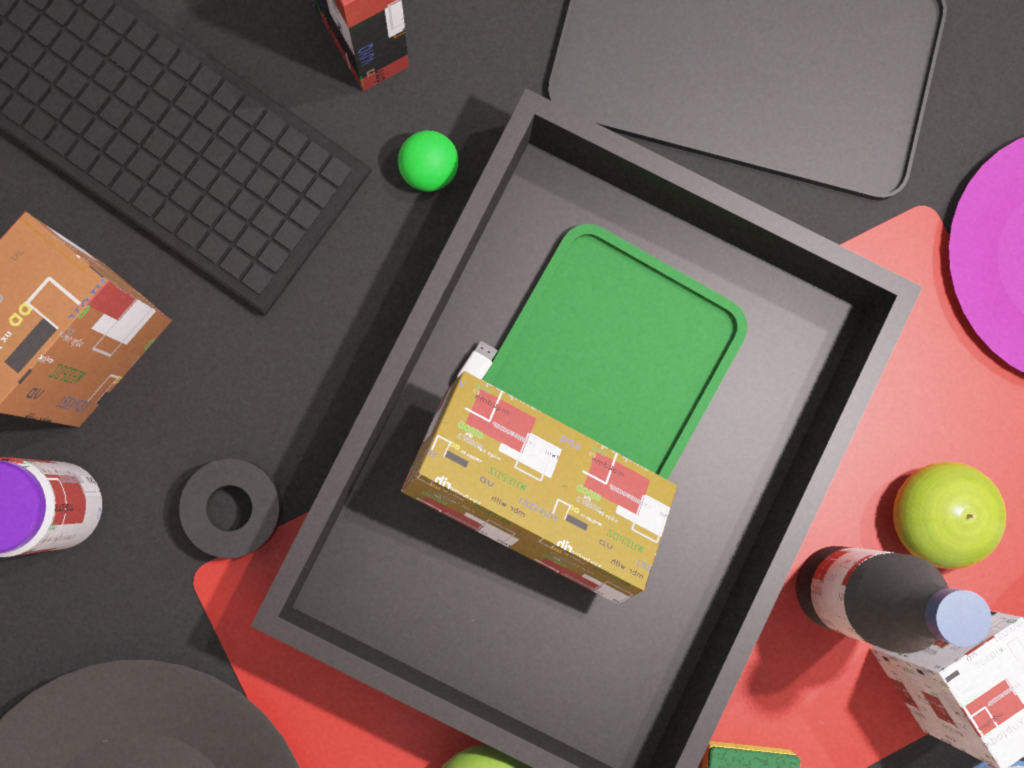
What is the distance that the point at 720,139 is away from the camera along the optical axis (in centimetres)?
94.3

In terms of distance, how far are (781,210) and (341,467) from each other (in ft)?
1.231

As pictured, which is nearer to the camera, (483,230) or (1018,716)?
(1018,716)

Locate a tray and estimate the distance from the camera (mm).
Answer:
(620, 348), 922 mm

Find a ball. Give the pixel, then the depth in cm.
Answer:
(428, 161), 89.2 cm

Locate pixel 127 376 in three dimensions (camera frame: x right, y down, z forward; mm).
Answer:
(-274, -5, 912)

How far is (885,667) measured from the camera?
0.906 meters

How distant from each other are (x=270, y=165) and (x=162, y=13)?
5.67 inches

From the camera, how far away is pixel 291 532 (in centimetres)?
90.6

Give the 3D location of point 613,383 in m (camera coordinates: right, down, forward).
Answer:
(0.073, 0.000, 0.919)

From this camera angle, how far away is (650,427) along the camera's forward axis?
0.918 m

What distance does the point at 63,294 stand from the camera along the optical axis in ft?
2.446

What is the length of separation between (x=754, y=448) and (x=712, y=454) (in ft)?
0.101

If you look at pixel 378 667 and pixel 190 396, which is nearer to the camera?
pixel 378 667

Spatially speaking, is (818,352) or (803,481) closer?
(803,481)

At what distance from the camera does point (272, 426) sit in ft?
2.996

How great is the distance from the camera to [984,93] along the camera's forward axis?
0.958 meters

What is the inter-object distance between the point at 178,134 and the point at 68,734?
1.394 feet

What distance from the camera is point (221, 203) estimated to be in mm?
911
